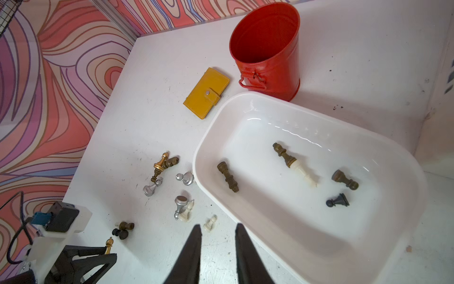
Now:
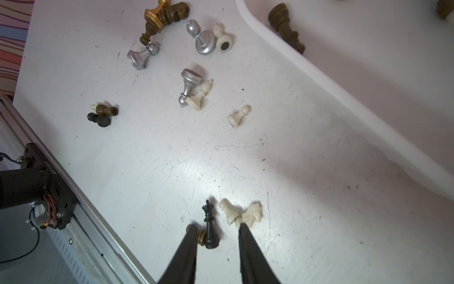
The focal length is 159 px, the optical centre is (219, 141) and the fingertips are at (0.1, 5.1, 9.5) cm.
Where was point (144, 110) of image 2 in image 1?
[152, 223]
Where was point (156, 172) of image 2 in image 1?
[160, 273]
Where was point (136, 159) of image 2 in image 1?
[146, 264]
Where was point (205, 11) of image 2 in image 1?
[188, 160]
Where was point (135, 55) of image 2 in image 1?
[147, 188]
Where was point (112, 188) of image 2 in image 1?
out of view
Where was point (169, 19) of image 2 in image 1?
[167, 166]
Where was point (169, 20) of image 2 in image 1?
[167, 166]
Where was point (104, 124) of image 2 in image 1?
[123, 237]
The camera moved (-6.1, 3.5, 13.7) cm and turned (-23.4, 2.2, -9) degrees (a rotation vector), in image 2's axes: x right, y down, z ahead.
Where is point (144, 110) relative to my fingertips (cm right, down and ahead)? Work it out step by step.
Match in image 1: (152, 223)
Lens distortion: small, but non-square pixels can throw off triangulation
Depth by eye: about 23.5 cm
Right of the camera: about -11.0 cm
Down from the camera: about -4.2 cm
From the fingertips = (right, down, depth) - fingertips = (-11.0, -4.2, 23.5) - (0.1, 5.1, 9.5) = (-11.1, -9.3, 14.0) cm
Between the fingers? no
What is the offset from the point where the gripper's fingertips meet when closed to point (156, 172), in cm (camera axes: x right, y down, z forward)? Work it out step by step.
Match in image 1: (160, 273)
Lens distortion: small
Without the rotation = (160, 273) rotated by (23.4, -2.2, 9) degrees = (153, 180)
Parallax in y = 180 - 172 = 8 px, too small to triangulate
Depth by eye: about 22.6 cm
Right of the camera: about -8.9 cm
Down from the camera: about 4.1 cm
From the fingertips = (right, down, depth) - fingertips = (-8.9, 4.1, 22.6) - (0.1, 5.1, 9.5) = (-9.0, -1.0, 13.1) cm
Between the fingers? no
